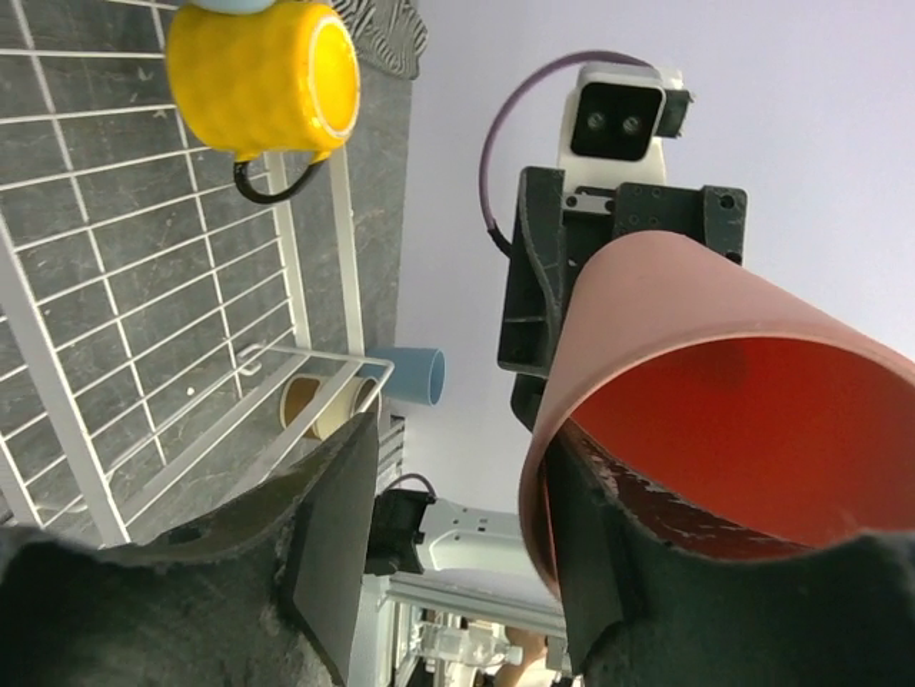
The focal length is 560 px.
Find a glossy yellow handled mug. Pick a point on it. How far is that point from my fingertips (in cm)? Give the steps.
Where the fingertips would meet: pixel (457, 414), depth ≈ 14.9 cm
Glossy yellow handled mug: pixel (262, 82), depth ≈ 31.1 cm
Ahead = object depth - fingertip depth = 31.1 - 14.9 = 16.2 cm
Right of the fingertips ≈ -11.2 cm
Down from the fingertips ≈ -16.5 cm
Straight-line distance = sqrt(ahead^2 + right^2 + down^2) = sqrt(16.2^2 + (-11.2)^2 + (-16.5)^2) = 25.7 cm
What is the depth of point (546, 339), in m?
0.260
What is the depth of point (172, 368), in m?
0.412
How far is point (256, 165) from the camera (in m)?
0.484
